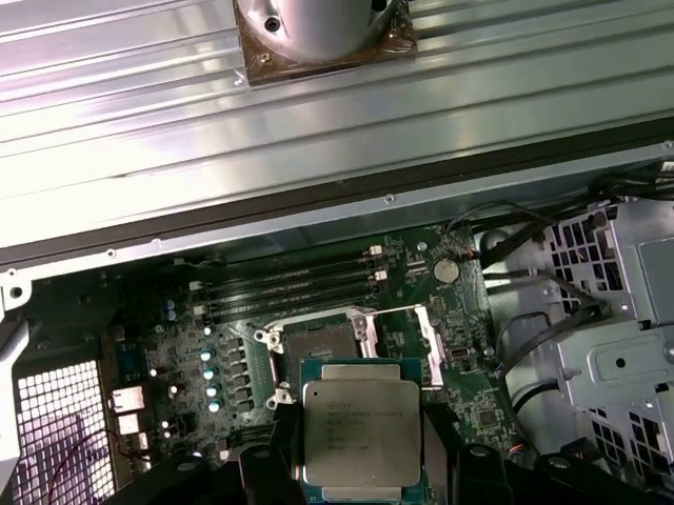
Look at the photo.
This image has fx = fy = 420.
### The cpu at (360, 431) is less than 8.3 centimetres from camera, true? Yes or no?
no

### Estimate depth: the point at (339, 388).
15.0 centimetres

### So how far away from us is the point at (471, 321) in this picture?
34.1 centimetres

### How do the point at (638, 219) and the point at (335, 246) compare, which is closer to the camera?
the point at (638, 219)

### The point at (303, 181) or the point at (101, 429), farther from camera?
the point at (303, 181)

### Find out if the point at (435, 227) is farther than 50 centimetres from the camera
Yes or no?
no

### Say how far the cpu at (360, 431) is from the point at (101, 429).
24.2 centimetres

### What is the direct line distance between the point at (471, 321) and the point at (335, 246)?
12.8 centimetres

